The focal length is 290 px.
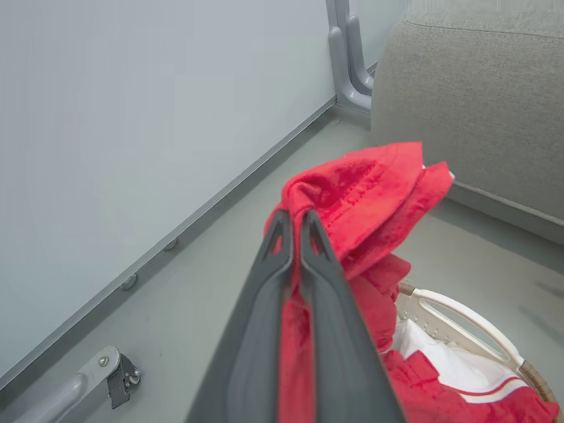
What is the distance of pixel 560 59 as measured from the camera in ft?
0.87

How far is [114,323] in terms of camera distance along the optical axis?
1.854 ft

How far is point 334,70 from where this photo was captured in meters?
0.68

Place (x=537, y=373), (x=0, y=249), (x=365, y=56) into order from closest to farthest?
(x=537, y=373), (x=0, y=249), (x=365, y=56)

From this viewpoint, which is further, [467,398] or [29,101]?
[29,101]

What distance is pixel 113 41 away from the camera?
36.3 cm

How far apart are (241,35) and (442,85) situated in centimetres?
33.7

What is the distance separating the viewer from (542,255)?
44.4 cm

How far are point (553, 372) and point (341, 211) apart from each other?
46.7cm

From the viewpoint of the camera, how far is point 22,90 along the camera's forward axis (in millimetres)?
323

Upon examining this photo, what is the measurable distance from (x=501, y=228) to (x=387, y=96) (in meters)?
0.31

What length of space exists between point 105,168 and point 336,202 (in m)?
0.43

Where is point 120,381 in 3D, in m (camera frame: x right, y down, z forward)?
(-0.247, 0.262, 0.439)

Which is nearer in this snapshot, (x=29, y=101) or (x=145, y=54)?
(x=29, y=101)

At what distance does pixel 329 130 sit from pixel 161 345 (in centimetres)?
62.9

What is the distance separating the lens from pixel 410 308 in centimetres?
32.9

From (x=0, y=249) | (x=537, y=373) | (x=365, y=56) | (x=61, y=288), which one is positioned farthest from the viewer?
(x=365, y=56)

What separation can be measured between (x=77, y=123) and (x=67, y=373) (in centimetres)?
45.6

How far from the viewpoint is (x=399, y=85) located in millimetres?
399

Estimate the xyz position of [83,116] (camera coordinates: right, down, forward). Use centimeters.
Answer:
(-26.8, -12.9, 37.9)

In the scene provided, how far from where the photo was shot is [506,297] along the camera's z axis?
423 mm

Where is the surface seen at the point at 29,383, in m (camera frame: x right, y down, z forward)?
(-0.474, 0.324, 0.525)

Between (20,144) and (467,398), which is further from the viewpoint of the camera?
(20,144)
